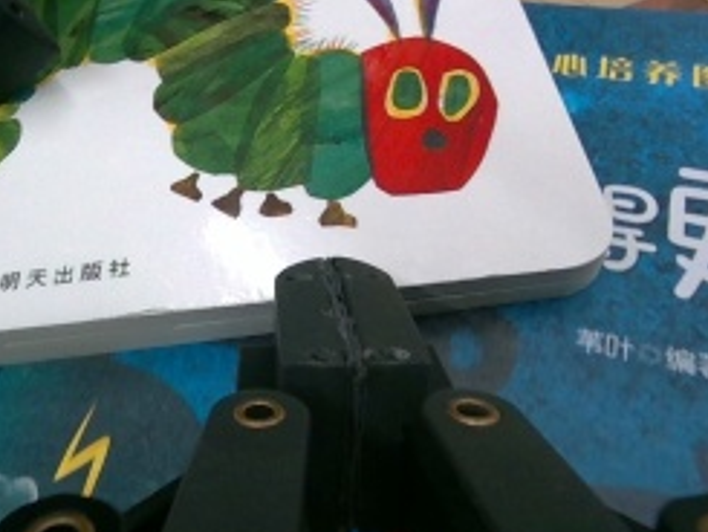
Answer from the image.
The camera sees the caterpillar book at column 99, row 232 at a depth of 4.2 in.
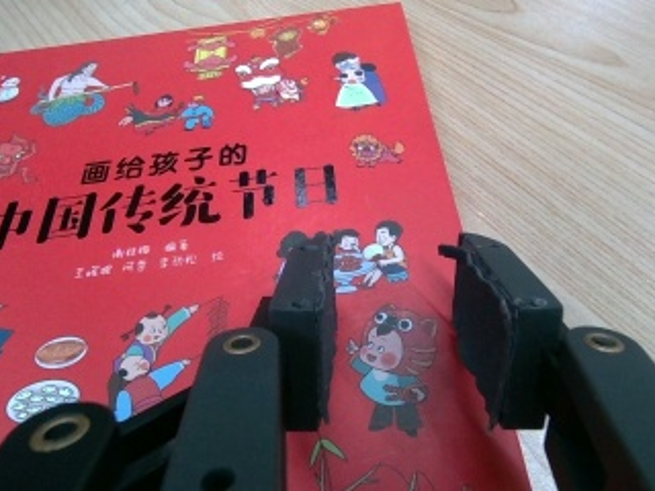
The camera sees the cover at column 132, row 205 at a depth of 5.6 in.
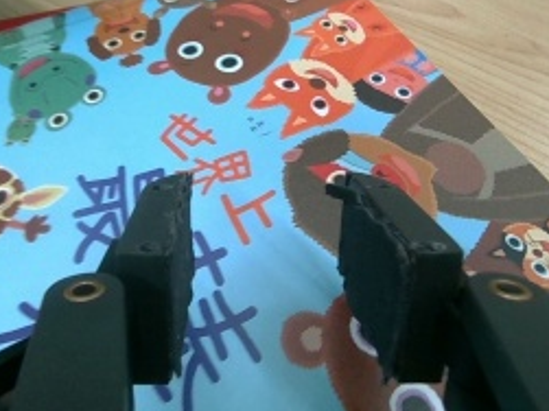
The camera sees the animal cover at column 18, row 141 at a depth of 5.7 in.
